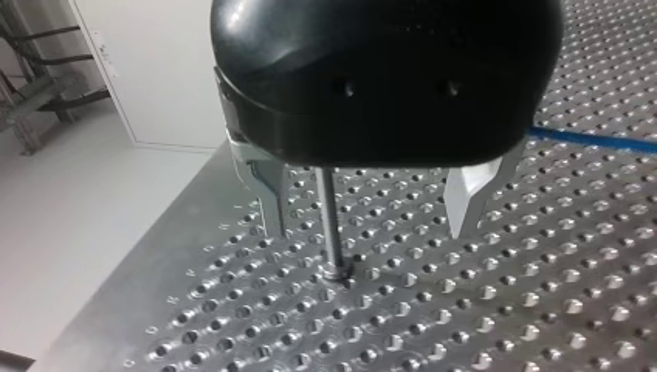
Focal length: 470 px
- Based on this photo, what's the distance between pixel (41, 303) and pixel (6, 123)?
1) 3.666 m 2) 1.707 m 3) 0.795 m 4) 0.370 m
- 3) 0.795 m
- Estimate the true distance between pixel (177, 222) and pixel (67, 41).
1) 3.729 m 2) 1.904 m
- 2) 1.904 m
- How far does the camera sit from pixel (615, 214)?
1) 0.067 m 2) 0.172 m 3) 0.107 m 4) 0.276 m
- 4) 0.276 m
